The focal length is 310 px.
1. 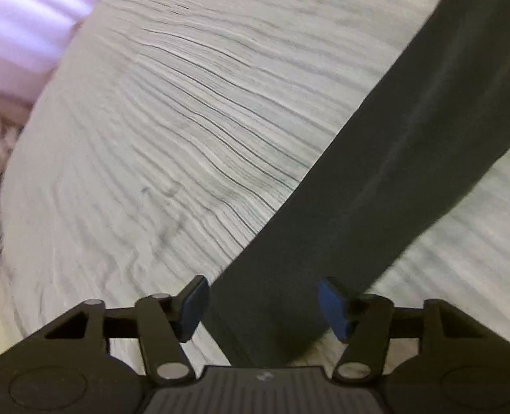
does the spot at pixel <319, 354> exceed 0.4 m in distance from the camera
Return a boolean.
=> false
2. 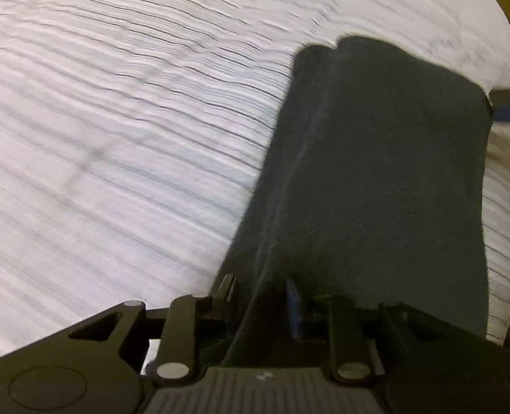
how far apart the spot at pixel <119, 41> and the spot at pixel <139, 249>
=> 0.233 m or so.
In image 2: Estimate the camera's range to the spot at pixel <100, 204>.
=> About 0.248 m.
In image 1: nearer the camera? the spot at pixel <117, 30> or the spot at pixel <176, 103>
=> Going with the spot at pixel <176, 103>.
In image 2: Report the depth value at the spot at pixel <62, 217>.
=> Roughly 0.241 m from the viewpoint.
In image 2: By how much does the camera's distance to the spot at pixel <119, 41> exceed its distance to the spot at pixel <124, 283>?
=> It's 0.056 m farther away.
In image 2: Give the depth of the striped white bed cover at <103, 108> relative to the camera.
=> It's 0.269 m away.
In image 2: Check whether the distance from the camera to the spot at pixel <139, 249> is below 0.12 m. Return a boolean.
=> false
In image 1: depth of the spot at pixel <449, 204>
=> 0.212 m, roughly.
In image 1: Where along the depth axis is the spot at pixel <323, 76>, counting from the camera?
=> Close to 0.303 m.
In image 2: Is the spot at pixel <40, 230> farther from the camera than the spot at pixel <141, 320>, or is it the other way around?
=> The spot at pixel <40, 230>, I'd say.
